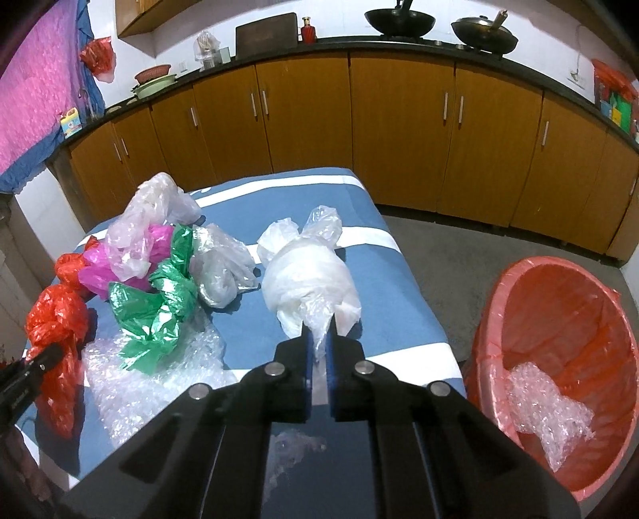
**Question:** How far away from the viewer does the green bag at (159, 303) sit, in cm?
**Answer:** 15.2cm

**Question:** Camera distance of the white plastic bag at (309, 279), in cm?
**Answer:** 12.9cm

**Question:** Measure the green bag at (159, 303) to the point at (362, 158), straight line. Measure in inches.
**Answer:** 37.3in

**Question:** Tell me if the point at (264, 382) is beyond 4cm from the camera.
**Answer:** yes

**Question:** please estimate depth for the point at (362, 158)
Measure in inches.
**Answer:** 36.6in

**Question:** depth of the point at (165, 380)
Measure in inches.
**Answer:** 5.7in

